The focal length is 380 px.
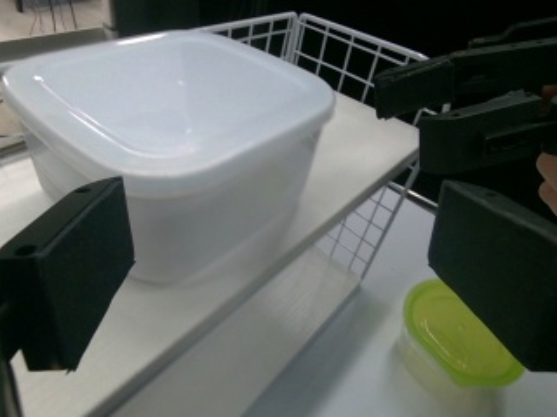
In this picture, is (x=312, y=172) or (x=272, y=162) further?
(x=312, y=172)

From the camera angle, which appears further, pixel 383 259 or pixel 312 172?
pixel 383 259

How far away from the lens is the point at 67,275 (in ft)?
0.221

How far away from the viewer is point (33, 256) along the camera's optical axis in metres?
0.060

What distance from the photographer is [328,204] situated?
0.718 feet

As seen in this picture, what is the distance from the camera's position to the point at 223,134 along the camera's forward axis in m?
0.140

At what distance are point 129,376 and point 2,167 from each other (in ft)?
0.492

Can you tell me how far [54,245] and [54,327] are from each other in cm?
1.5

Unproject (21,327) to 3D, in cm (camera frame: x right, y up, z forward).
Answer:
(-4.6, -2.1, 6.4)

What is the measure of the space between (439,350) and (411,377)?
0.205 ft

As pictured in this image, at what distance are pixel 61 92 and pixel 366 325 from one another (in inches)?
13.95

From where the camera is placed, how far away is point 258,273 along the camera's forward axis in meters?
0.174

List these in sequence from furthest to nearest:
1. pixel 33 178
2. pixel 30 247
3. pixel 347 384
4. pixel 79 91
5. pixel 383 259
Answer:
1. pixel 383 259
2. pixel 347 384
3. pixel 33 178
4. pixel 79 91
5. pixel 30 247

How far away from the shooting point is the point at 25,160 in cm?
20.9

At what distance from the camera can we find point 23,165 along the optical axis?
20.5cm

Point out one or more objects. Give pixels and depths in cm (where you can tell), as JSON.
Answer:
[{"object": "white shelf", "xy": [340, 164], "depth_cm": 25.2}, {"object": "tub", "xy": [174, 138]}]

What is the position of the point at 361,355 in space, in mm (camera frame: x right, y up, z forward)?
(81, -145, 375)

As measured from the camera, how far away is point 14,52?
1327 mm
